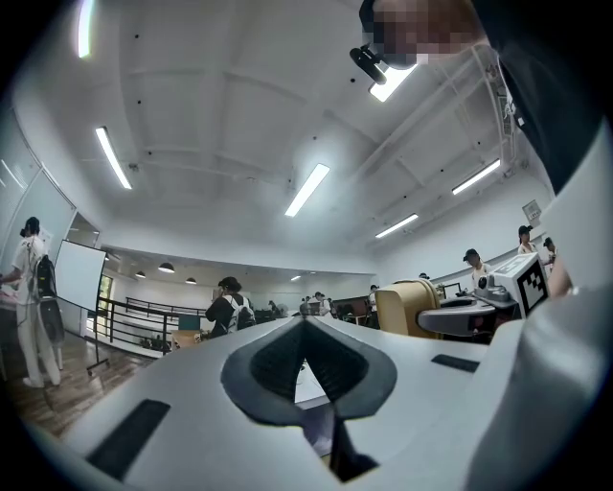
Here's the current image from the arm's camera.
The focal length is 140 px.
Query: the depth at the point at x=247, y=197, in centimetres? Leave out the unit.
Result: 342.3
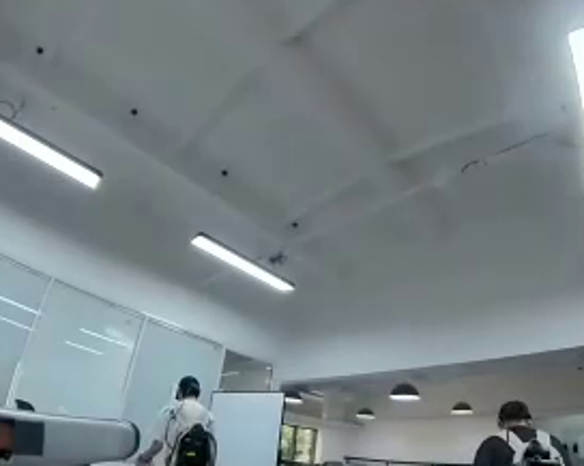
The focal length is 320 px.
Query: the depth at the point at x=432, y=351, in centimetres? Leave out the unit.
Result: 325.9
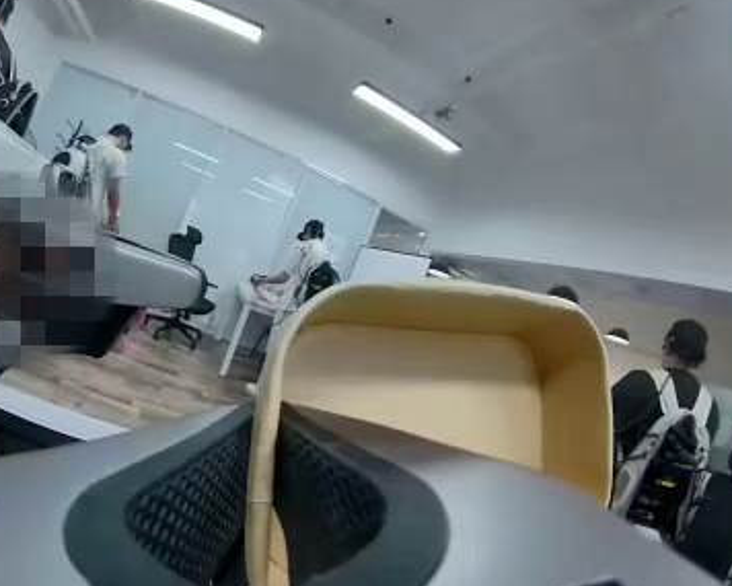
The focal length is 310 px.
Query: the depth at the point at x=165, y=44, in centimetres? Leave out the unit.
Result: 254.1
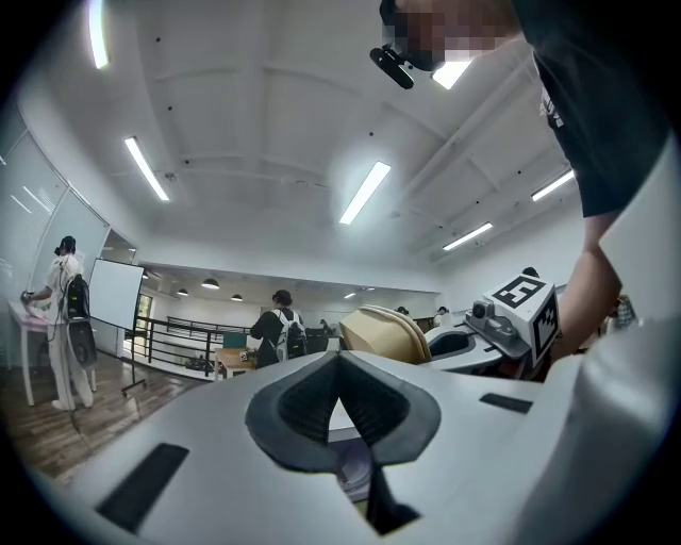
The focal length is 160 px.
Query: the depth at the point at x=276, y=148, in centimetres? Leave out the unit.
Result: 219.4
